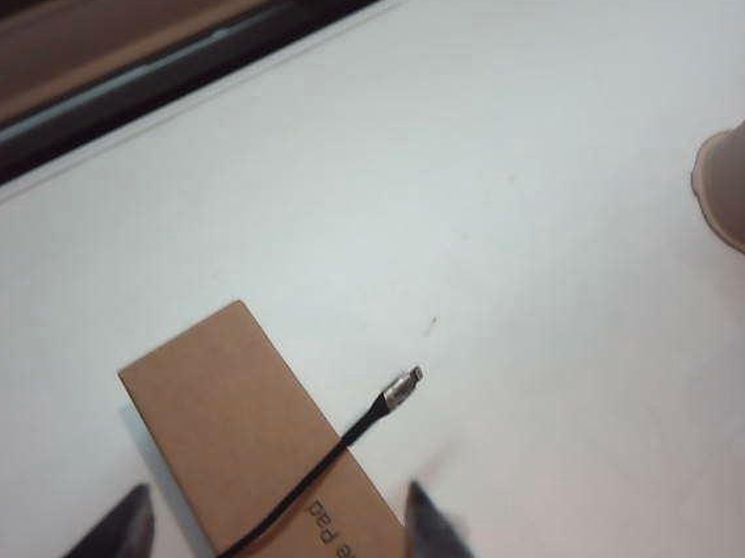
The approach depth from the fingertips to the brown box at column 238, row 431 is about 12.6 cm.
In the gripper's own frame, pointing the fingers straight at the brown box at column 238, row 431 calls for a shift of 3.4 cm to the left and 10.8 cm down.
